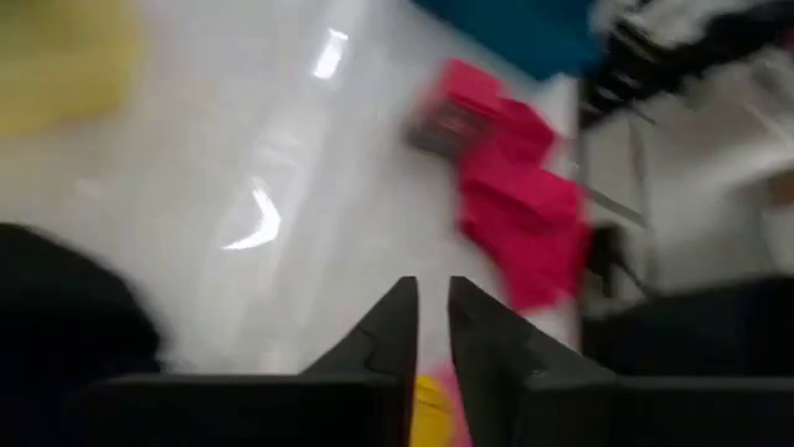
What's the sideways correction so the jaws line up with the red cloth near (521, 205) in inches? 4.4 inches right
How far away along the pointing direction is the red cloth near (521, 205) from the gripper fingertips in inches? 11.5 inches
